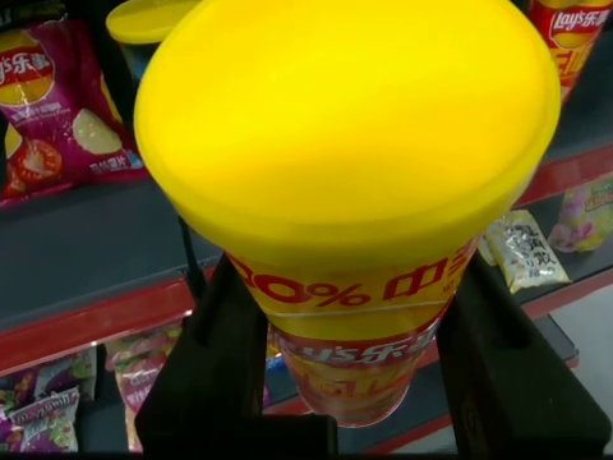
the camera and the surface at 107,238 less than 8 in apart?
No.

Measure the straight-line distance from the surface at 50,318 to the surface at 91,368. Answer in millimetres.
458 mm.

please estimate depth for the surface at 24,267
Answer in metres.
0.410 m.

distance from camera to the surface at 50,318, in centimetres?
36.8 cm.

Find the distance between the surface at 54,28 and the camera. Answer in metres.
0.453 m.

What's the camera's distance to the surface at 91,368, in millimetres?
758 mm.

